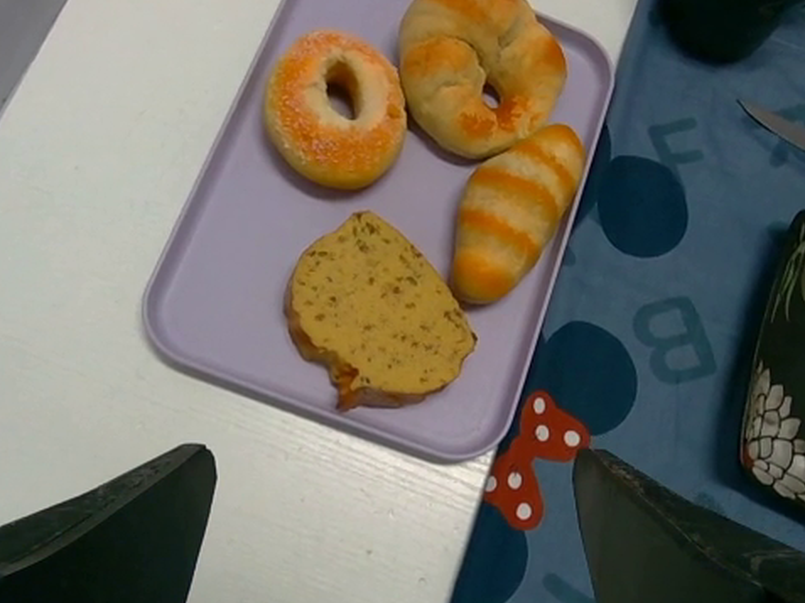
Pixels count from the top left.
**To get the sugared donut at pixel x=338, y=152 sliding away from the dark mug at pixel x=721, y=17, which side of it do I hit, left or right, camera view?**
Right

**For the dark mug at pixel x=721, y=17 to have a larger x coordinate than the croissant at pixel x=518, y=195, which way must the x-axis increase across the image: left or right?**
Right

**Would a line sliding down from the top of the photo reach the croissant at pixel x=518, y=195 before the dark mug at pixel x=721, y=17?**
No

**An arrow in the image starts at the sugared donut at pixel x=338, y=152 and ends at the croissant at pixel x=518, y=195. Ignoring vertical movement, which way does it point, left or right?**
Right

